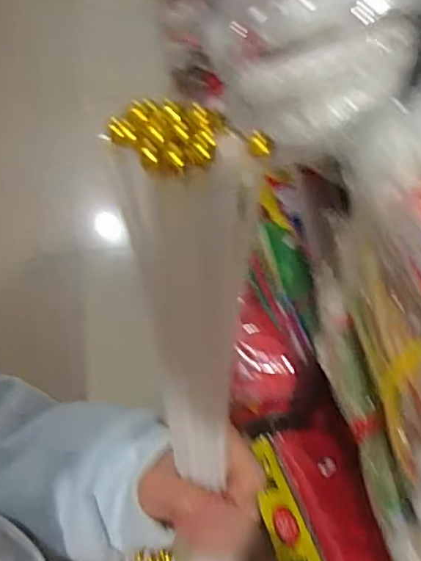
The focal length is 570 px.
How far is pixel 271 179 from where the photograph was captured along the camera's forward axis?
83.9 cm

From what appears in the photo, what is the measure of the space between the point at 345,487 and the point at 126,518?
434 mm

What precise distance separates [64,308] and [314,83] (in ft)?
3.390

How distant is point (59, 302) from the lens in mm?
1297

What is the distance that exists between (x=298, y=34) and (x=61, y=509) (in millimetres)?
332

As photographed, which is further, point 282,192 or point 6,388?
point 282,192

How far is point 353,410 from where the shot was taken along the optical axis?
40.6cm

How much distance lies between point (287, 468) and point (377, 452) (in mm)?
372

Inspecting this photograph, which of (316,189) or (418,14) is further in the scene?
(316,189)

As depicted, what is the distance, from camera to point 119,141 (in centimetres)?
20.6

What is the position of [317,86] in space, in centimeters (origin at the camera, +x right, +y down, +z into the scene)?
(6.5, -11.7, 36.8)

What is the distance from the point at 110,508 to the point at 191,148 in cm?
24.5

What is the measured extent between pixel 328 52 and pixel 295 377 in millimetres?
508

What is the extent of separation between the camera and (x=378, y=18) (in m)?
0.354

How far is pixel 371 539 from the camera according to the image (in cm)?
65.3

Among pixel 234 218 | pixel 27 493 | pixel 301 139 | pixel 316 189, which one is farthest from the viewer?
pixel 316 189

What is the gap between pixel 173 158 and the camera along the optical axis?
0.623 ft

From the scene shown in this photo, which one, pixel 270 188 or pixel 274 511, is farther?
pixel 270 188

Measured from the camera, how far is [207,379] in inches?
10.95

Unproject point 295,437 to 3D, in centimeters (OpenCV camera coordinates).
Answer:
(11.9, 21.8, 76.6)

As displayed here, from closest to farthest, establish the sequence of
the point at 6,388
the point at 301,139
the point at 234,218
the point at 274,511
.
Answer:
1. the point at 234,218
2. the point at 301,139
3. the point at 6,388
4. the point at 274,511

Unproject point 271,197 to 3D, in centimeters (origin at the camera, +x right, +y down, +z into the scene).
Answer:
(8.6, -11.4, 83.1)

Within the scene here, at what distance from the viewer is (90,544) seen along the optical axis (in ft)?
1.163
